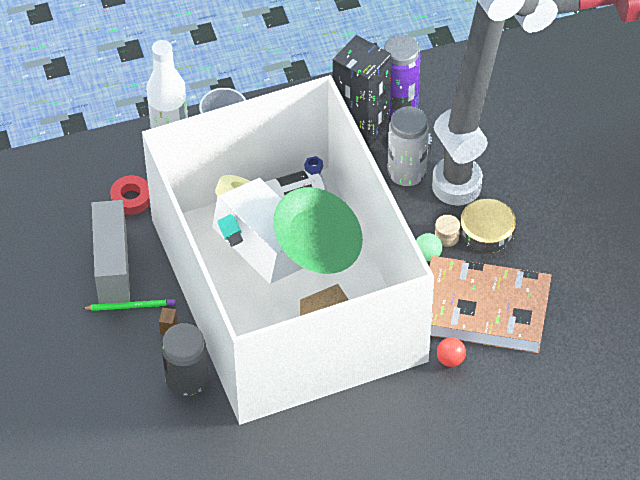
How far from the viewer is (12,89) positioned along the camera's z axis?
4427 millimetres

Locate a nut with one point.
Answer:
(313, 168)

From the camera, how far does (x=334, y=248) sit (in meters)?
3.151

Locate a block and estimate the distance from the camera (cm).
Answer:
(110, 252), 323.8 cm

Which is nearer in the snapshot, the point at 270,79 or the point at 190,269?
the point at 190,269

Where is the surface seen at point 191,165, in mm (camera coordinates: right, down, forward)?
(-196, -114, 3285)

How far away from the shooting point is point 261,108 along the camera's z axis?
127.60 inches

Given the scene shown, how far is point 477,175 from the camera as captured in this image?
3.371 meters

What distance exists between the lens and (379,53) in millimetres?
3333

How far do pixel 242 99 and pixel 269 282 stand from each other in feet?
1.257

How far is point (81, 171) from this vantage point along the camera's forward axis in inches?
134.82

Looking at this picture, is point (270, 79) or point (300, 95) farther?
point (270, 79)

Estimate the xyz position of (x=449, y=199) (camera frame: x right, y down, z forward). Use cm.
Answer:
(20.3, -6.3, 336.7)

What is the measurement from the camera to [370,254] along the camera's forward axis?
130.78 inches

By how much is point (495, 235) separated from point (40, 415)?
743mm

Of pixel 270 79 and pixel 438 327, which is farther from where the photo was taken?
pixel 270 79

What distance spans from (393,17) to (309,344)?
162.2 cm

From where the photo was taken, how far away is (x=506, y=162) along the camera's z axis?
11.253ft

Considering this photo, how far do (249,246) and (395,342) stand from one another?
0.843ft
